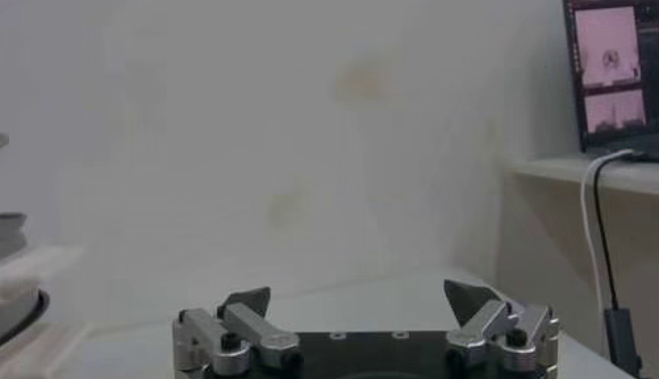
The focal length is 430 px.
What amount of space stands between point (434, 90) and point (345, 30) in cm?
17.5

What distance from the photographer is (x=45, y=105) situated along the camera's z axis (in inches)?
24.15

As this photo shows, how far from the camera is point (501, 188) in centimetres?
75.7

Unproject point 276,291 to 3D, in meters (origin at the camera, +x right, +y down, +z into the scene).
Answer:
(-0.084, 0.164, 0.700)

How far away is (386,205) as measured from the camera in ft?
2.361

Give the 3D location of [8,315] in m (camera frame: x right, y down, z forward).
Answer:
(-0.233, 0.091, 0.317)

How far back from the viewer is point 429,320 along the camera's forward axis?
22.10 inches

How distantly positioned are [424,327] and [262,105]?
39.4 centimetres

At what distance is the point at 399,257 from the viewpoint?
0.734 meters

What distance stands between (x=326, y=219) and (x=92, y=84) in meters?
0.396

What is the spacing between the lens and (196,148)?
2.150 feet

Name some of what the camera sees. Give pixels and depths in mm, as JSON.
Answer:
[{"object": "laptop", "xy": [658, 54], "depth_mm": 696}]

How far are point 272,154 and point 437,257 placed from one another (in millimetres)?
331

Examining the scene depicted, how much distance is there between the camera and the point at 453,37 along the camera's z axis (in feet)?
2.335

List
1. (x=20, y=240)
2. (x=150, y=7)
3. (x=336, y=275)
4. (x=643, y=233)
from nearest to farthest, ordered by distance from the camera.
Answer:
(x=20, y=240) → (x=150, y=7) → (x=336, y=275) → (x=643, y=233)

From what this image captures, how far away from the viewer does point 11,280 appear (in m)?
0.288

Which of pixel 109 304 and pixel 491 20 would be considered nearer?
pixel 109 304

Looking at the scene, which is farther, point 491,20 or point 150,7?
point 491,20
